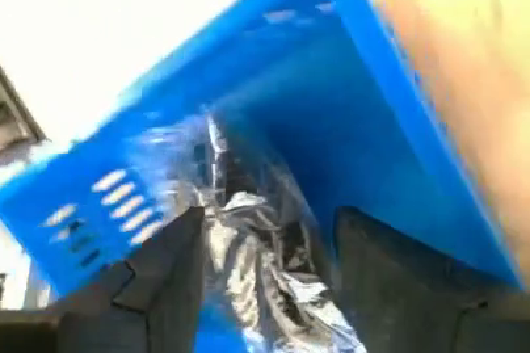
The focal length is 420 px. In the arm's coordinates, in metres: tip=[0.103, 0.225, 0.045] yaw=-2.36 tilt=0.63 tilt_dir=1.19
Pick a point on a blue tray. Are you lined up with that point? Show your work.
Blue tray: pixel (357, 82)
Going straight down, the gripper lands at: (340, 137)
Offset right in the image ≈ 0.003 m
Offset up in the image ≈ 0.021 m
Image right, in the arm's axes = (cos(yaw), sin(yaw)) = (cos(-2.36), sin(-2.36)) = (-0.710, -0.704)
Image up, in the arm's axes = (-sin(yaw), cos(yaw)) = (0.704, -0.710)
Move = offset right × image right + offset up × image up = 0.003 × (-0.710, -0.704) + 0.021 × (0.704, -0.710) = (0.013, -0.017) m
Target = tip + move = (0.103, 0.225) + (0.013, -0.017) = (0.116, 0.208) m
Distance to move = √(0.013² + (-0.017)²) = 0.021 m
Lined up (within 0.02 m)? 0.021 ≥ 0.02, so no
